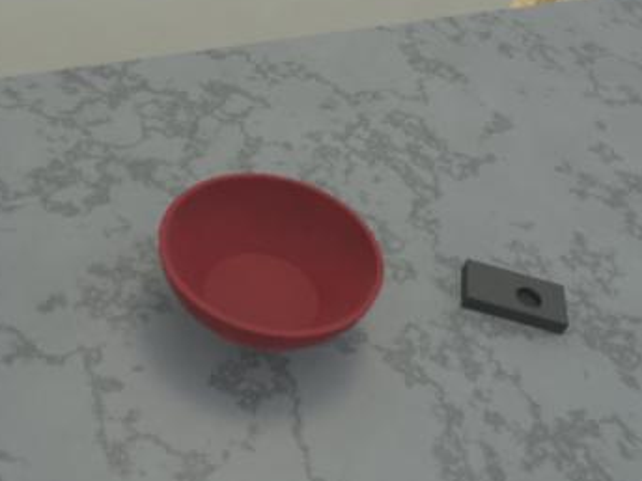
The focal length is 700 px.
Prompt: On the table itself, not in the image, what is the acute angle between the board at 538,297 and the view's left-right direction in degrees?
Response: around 8°

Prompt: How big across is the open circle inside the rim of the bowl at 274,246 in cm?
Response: around 10.5 centimetres

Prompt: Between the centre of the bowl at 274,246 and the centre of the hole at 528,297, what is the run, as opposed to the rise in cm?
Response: around 15.7 centimetres

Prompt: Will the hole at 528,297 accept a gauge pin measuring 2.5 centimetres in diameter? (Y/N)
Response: N

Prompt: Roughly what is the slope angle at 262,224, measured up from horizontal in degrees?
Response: around 50°

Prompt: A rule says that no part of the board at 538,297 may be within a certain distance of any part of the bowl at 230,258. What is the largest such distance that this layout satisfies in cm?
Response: around 6.7 centimetres

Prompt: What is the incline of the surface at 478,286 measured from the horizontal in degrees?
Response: around 1°

